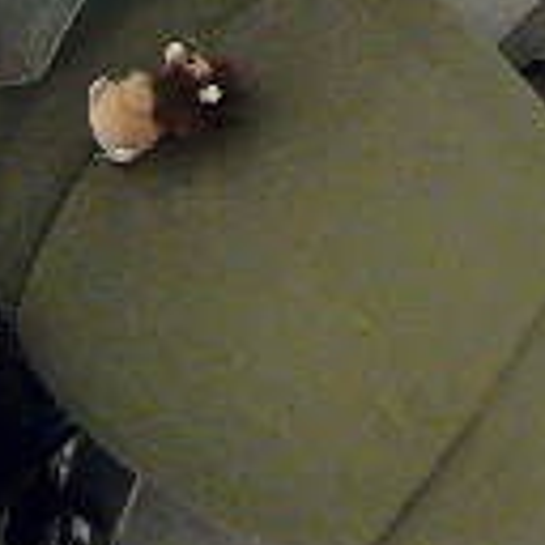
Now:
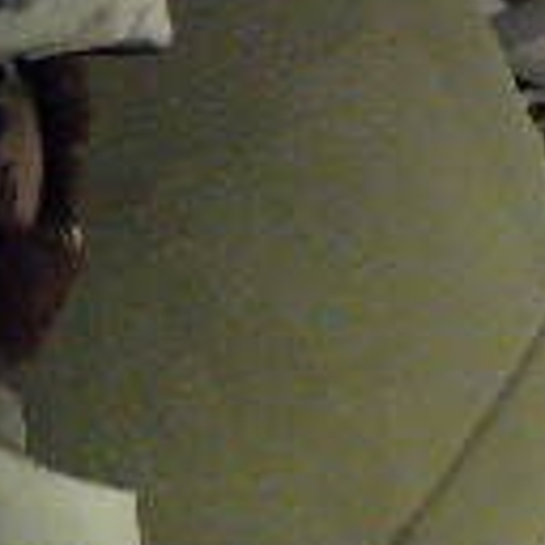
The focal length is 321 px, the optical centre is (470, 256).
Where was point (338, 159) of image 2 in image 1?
[380, 134]
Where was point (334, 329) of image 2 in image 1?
[391, 242]
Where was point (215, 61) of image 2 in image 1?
[294, 92]
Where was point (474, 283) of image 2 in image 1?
[499, 210]
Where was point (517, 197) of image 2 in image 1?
[527, 144]
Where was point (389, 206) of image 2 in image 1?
[420, 159]
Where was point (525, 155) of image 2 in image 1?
[528, 111]
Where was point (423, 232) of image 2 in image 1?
[448, 174]
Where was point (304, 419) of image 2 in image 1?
[375, 307]
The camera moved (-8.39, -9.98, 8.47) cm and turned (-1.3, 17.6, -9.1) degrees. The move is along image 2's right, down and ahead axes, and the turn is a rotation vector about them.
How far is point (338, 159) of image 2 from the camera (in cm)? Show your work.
In image 1: (380, 134)
Lens distortion: too large to triangulate
Depth by eye ≈ 21.4 cm
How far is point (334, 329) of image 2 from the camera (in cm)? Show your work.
In image 1: (391, 242)
Lens distortion: too large to triangulate
Depth by eye ≈ 22.4 cm
